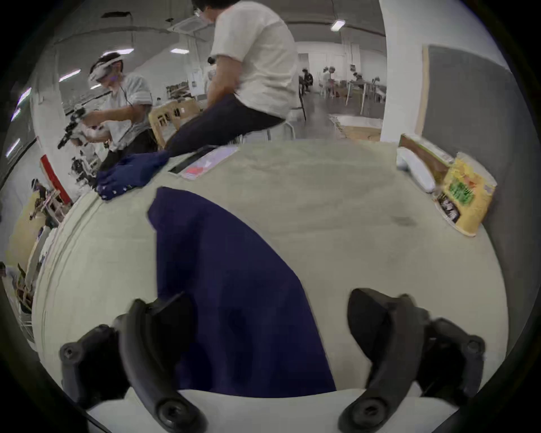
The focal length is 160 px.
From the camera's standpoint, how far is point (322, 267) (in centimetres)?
15.6

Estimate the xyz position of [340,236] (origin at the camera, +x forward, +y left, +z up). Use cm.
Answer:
(18.0, -8.4, -2.4)

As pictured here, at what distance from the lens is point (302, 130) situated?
2.02 m

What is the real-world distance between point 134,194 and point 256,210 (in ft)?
1.22

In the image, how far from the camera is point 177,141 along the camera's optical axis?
48.3 cm

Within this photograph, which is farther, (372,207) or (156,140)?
(156,140)

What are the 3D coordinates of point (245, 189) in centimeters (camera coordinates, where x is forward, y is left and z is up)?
(26.7, 4.3, 4.6)

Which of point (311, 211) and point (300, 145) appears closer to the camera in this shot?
point (311, 211)

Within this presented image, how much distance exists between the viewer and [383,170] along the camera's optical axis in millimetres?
273

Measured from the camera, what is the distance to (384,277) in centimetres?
13.5

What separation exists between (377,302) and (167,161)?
602mm

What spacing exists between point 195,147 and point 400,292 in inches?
25.38

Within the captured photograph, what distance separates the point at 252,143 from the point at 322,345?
0.46 meters

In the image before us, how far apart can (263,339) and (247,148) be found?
414 millimetres

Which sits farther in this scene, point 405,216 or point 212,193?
point 212,193

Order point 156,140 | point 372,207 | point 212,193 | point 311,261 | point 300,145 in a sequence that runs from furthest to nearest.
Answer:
point 156,140 > point 300,145 > point 212,193 > point 372,207 > point 311,261

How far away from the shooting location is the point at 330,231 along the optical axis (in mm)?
188

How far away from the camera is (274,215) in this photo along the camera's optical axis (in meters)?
0.22

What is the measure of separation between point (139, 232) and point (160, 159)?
29.6 cm

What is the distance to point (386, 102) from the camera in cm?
58.1

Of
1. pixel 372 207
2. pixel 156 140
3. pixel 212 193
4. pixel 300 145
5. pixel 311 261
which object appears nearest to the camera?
pixel 311 261

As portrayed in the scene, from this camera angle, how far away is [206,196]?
270 mm

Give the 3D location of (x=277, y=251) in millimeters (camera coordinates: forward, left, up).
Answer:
(176, -7, -39)
